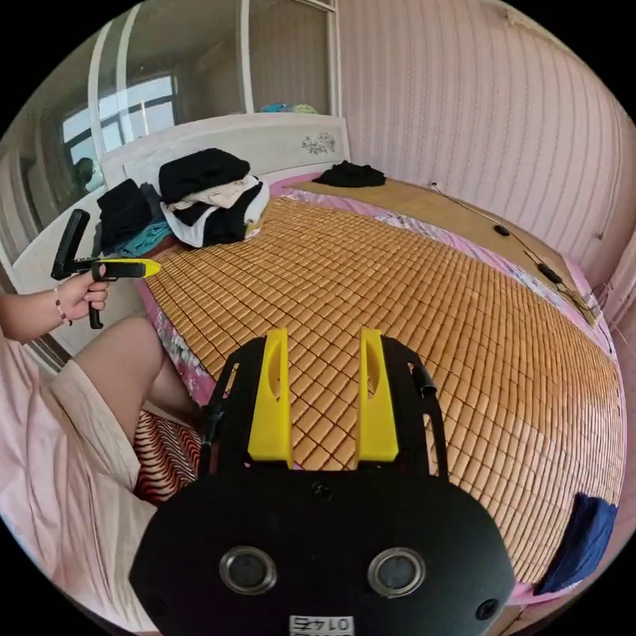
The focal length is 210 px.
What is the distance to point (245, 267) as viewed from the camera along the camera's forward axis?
0.576 meters

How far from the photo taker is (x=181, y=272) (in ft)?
1.930

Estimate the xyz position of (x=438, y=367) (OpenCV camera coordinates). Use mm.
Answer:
(228, 91, 346)

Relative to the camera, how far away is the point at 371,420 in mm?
66

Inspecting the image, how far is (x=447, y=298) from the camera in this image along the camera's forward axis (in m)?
0.478

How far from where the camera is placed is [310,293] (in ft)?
1.616

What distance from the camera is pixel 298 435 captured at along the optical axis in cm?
27.7

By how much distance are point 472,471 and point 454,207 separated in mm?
1450

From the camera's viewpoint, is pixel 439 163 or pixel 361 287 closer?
pixel 361 287

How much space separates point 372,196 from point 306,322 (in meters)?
1.042

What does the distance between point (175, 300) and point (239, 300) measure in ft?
0.658

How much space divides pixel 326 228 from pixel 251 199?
30.3 centimetres

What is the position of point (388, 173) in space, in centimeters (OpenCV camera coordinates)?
(62.9, -131.6, 157.1)

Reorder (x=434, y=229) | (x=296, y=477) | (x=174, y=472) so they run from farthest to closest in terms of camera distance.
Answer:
1. (x=434, y=229)
2. (x=174, y=472)
3. (x=296, y=477)

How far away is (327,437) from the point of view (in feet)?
0.899

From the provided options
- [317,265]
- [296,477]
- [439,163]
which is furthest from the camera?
[439,163]

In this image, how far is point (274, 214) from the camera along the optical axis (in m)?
0.875

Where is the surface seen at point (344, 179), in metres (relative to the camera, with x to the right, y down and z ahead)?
(0.180, -0.991, 1.293)

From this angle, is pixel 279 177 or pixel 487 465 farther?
pixel 279 177

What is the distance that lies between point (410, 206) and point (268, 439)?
1.268 metres

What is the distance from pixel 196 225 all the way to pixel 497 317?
3.080 ft

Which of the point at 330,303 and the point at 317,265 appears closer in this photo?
the point at 330,303

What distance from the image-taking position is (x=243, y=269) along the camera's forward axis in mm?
570
